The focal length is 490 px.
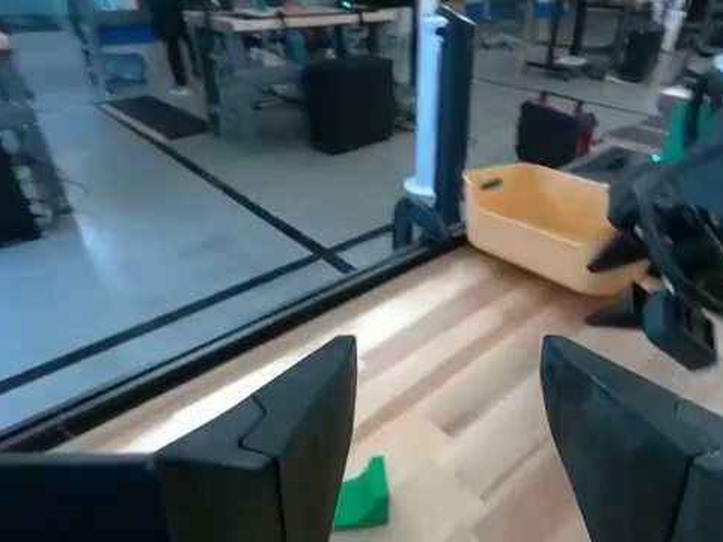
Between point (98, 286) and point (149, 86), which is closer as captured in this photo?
point (98, 286)

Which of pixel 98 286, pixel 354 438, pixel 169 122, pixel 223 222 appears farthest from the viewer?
pixel 169 122

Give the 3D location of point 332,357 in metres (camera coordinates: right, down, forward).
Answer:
(-0.005, 0.016, 0.093)

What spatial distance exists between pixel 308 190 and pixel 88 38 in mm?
2959

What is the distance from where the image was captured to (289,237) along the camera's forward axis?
7.912 feet

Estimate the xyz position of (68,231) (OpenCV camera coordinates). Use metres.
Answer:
(-1.447, -0.197, 2.566)

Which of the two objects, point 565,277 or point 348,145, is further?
point 348,145

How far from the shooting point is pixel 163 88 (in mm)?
4621

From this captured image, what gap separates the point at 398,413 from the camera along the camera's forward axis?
371 millimetres

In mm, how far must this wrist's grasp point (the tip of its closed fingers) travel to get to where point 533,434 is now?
279

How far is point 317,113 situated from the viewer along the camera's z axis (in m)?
3.355

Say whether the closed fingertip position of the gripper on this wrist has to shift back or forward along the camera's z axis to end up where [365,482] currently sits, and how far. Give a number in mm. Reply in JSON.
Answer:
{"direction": "forward", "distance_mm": 194}

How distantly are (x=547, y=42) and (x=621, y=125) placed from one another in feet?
6.657

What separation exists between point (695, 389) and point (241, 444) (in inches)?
16.98

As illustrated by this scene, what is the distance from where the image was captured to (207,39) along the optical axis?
3.362 meters

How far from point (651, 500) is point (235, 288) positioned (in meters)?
2.066

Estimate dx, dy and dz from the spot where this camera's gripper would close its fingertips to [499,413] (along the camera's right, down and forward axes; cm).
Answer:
(8.5, 8.9, 25.7)

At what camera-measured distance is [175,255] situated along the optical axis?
7.596 feet

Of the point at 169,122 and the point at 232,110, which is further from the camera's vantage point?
the point at 169,122

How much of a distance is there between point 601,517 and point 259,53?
3636 millimetres

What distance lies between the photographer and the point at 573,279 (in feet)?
1.474

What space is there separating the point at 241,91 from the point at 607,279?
339.8 centimetres

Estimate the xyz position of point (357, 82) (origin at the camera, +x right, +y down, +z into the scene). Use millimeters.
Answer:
(-19, -1257, 3272)

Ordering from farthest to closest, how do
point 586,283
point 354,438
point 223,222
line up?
point 223,222, point 586,283, point 354,438

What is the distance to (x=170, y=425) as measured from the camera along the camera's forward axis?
1.222 ft

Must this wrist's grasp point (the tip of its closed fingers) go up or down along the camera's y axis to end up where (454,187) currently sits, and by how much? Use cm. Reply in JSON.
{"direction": "up", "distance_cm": 38.0}

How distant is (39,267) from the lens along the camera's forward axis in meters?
2.278
